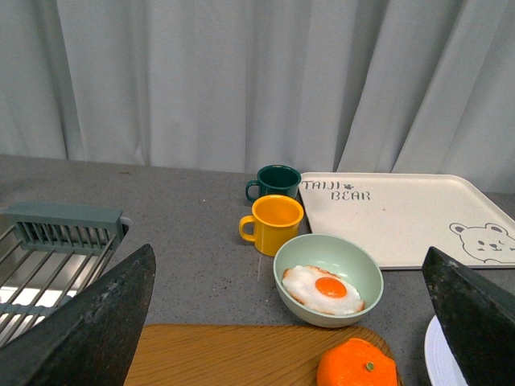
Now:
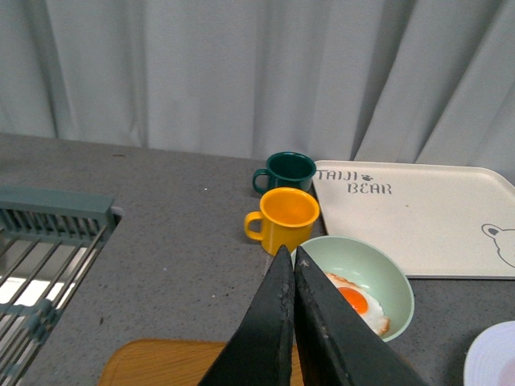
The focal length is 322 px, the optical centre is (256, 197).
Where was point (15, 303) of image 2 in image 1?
[36, 305]
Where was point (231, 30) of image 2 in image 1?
[223, 62]
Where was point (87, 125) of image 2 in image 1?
[95, 147]
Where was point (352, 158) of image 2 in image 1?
[334, 170]
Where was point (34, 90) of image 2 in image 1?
[48, 117]
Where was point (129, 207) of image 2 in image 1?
[136, 217]
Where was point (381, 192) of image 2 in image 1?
[360, 198]
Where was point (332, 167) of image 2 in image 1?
[317, 178]
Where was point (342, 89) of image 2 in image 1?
[321, 109]
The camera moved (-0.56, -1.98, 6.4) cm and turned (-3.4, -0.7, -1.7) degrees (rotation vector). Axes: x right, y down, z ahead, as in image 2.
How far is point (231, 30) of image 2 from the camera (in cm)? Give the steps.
In image 1: (223, 62)
Lens distortion: small
Without the rotation = (223, 62) rotated by (3.4, 0.7, 1.7) degrees = (231, 38)
Shift in y = 38 - 30 = 8 px, too small to triangulate
Estimated depth ≈ 48.7 cm
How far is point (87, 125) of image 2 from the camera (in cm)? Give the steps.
In image 1: (95, 147)
Lens distortion: small
Without the rotation = (95, 147) rotated by (3.4, 0.7, 1.7) degrees = (100, 123)
Shift in x = 100 - 87 = 13 px
Pixels from centre = 100 - 256 = -156 px
Depth = (focal length × move right - pixels from centre × move ahead) / shift = (322 × (-0.56) - (-156) × 6.4) / 13 = (-180.32 - (-998.4)) / 13 = 818.08 / 13 = 62.9 cm
